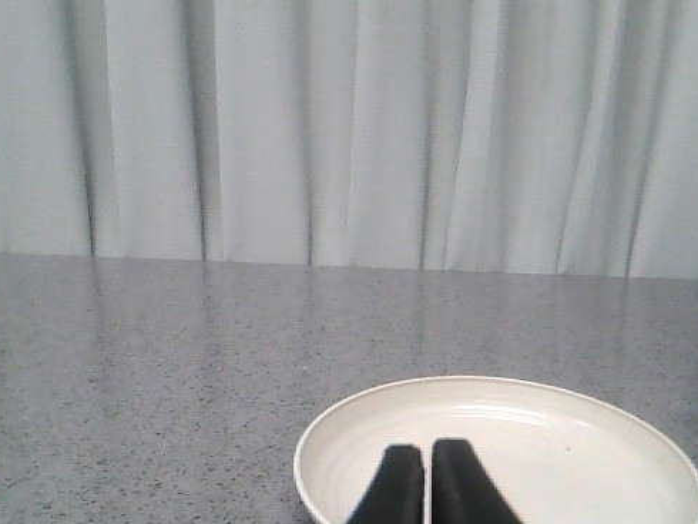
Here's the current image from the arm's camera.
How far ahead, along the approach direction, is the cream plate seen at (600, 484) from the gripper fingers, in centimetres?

20.0

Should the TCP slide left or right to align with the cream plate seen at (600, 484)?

right

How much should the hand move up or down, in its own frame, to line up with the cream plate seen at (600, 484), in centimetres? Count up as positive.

-14.5

